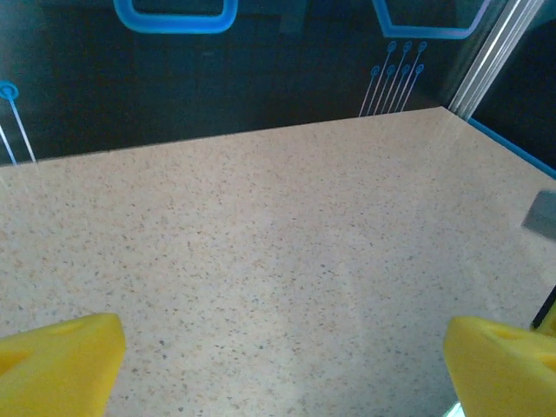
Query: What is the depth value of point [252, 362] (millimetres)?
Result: 270
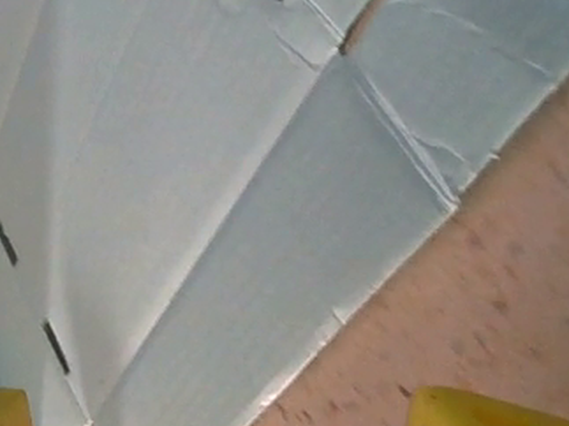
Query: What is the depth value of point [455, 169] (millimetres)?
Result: 116
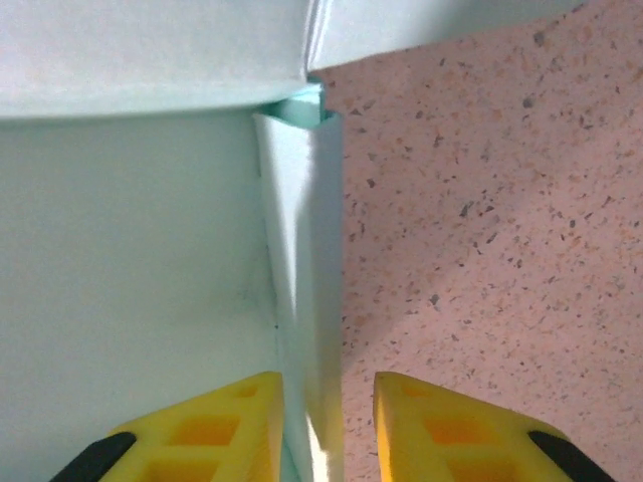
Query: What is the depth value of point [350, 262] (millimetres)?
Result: 119
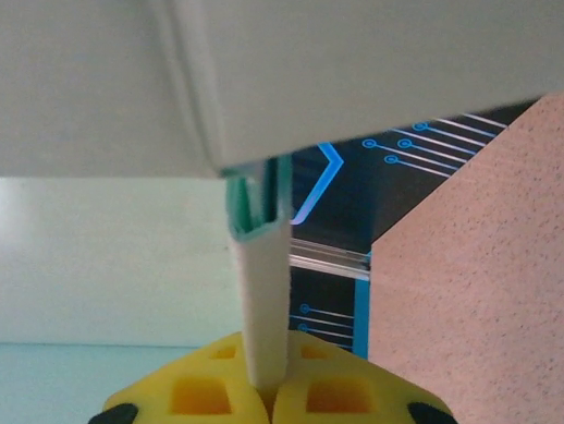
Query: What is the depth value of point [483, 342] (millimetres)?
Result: 444
